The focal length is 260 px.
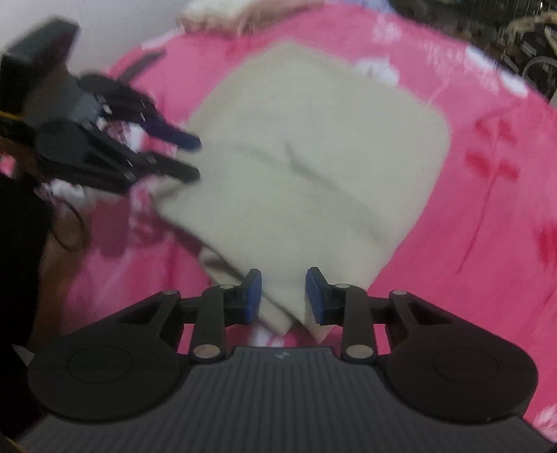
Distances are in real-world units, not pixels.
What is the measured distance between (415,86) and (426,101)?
4.2 centimetres

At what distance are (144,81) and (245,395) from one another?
0.501m

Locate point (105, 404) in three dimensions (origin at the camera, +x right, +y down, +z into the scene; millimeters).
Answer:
(-35, 37, 32)

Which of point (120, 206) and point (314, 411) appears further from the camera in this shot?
point (120, 206)

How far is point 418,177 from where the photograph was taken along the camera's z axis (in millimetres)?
208

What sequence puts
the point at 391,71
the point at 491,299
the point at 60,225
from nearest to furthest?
the point at 491,299 < the point at 60,225 < the point at 391,71

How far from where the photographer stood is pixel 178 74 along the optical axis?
375 mm

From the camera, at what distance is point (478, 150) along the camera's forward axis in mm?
279

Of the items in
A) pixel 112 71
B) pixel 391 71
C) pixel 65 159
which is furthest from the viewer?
pixel 112 71

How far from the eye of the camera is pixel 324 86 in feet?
0.848

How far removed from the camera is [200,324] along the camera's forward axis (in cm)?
6.9

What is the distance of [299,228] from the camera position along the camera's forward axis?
0.552 feet

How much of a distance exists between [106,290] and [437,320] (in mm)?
265

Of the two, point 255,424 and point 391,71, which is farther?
point 391,71

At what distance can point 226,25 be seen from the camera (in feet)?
1.362

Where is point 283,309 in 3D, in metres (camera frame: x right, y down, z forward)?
(0.001, 0.056, 0.151)

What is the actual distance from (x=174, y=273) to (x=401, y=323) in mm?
197

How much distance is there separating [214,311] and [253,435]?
0.157 feet

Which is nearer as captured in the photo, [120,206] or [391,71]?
[120,206]

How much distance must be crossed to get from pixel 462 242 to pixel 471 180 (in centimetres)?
9.4

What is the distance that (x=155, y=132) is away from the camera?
0.209 metres

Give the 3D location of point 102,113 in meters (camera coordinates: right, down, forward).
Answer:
(-0.154, -0.089, 0.170)

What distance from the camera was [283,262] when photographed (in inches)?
6.19
